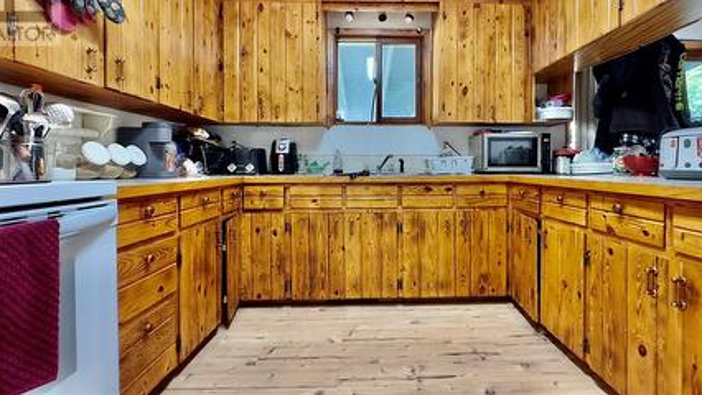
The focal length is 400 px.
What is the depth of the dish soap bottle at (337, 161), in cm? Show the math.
Edge pixels: (336, 148), (338, 175)
True size ~ 22.6 cm
Apparent size = sqrt((338 - 336)**2 + (175 - 148)**2) = 27 px
Depth = focal length * true size / apparent size = 400 * 22.6 / 27 = 334.8 cm
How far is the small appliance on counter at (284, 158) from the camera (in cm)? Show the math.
Edge pixels: (284, 138), (284, 174)
True size ~ 29.4 cm
Apparent size = 174 - 138 = 36 px
Depth = focal length * true size / apparent size = 400 * 29.4 / 36 = 326.7 cm
